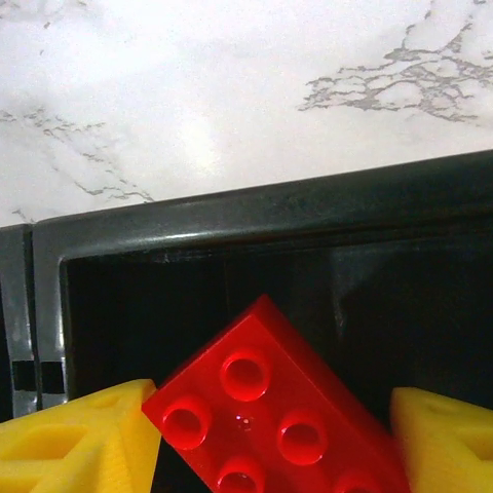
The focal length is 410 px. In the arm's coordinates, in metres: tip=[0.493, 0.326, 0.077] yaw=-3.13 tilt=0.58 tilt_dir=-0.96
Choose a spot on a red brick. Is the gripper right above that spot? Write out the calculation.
Red brick: at (278, 417)
Where the gripper would land: (275, 405)
Gap right in the picture ≈ 0.006 m
Gap up in the picture ≈ 0.003 m
Picture right, in the arm's axes = (cos(yaw), sin(yaw)) = (cos(-3.13), sin(-3.13)) = (-1.000, -0.012)
Picture up, in the arm's axes = (-sin(yaw), cos(yaw)) = (0.012, -1.000)
Move = gap right × picture right + gap up × picture up = 0.006 × (-1.000, -0.012) + 0.003 × (0.012, -1.000) = (-0.006, -0.003) m
Goal = tip + move = (0.493, 0.326) + (-0.006, -0.003) = (0.487, 0.323) m
Length of the move = √((-0.006)² + (-0.003)²) = 0.007 m
Lined up (within 0.02 m)? 0.007 < 0.02, so yes
